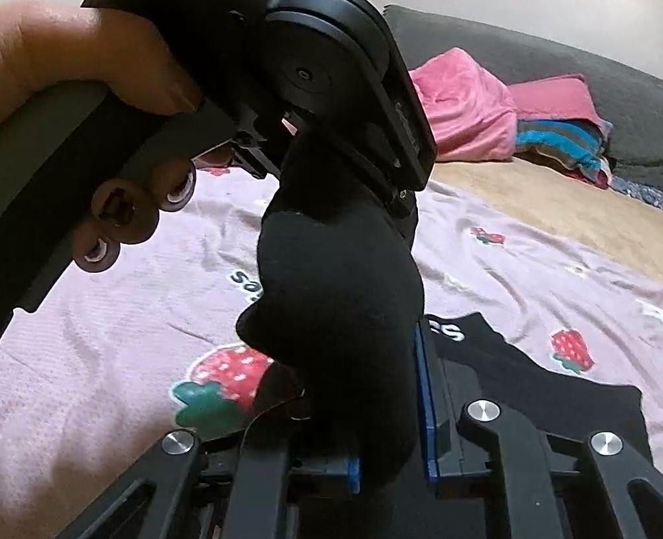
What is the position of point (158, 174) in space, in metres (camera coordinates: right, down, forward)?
(-0.049, -0.025, 0.103)

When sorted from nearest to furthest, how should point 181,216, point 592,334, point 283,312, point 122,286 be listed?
point 283,312 → point 122,286 → point 592,334 → point 181,216

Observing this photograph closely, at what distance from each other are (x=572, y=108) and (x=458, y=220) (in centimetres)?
129.1

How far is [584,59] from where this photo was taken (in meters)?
1.538

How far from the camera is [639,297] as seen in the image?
1.524 ft

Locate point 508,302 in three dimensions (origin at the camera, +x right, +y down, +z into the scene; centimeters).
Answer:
(19.0, 3.9, 40.6)

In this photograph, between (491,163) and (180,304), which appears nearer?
(180,304)

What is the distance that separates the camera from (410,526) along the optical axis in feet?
0.559

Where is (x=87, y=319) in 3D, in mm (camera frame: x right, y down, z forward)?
(-195, 43, 276)

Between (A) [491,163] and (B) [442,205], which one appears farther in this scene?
(A) [491,163]

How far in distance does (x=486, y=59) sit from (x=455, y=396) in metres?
2.183

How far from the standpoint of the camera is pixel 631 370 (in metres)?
0.316

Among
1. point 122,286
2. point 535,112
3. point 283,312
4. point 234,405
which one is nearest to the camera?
point 283,312

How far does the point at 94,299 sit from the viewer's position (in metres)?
0.300

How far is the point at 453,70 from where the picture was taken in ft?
4.265

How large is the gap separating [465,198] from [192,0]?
0.682m

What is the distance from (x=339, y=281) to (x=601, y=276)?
1.924ft

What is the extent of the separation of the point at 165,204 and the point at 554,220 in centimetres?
89.3

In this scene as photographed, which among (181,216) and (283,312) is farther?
(181,216)

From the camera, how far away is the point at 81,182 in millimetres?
87

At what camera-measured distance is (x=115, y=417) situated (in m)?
0.209

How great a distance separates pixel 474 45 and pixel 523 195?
1350 millimetres

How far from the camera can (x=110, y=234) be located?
9.7 centimetres
